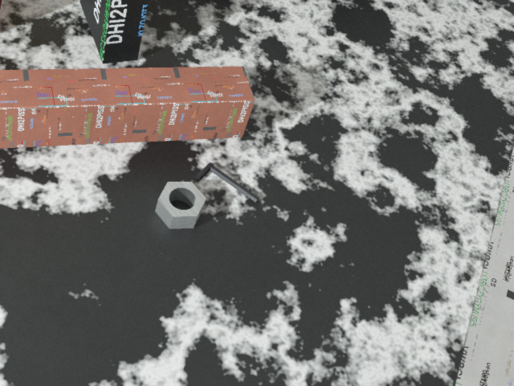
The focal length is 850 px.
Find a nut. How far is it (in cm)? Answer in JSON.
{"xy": [185, 195], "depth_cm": 65.4}
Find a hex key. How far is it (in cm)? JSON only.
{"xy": [226, 179], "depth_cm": 67.8}
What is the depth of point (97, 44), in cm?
72.7
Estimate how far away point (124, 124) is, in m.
0.659
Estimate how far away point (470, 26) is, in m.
0.875
